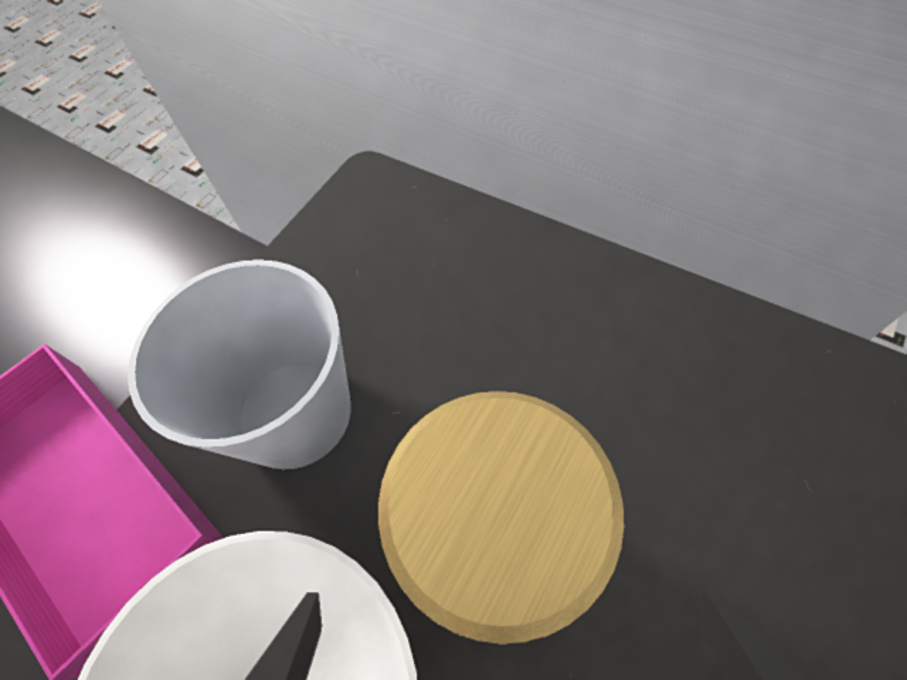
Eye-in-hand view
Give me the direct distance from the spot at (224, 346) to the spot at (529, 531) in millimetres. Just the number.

191

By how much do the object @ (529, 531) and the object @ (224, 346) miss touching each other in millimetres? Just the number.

49

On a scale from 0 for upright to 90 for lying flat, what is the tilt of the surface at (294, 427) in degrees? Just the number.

9

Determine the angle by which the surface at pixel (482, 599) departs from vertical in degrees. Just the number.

90

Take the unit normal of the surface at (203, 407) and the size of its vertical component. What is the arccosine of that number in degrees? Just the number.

80

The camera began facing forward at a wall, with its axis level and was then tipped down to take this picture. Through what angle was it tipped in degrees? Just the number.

61

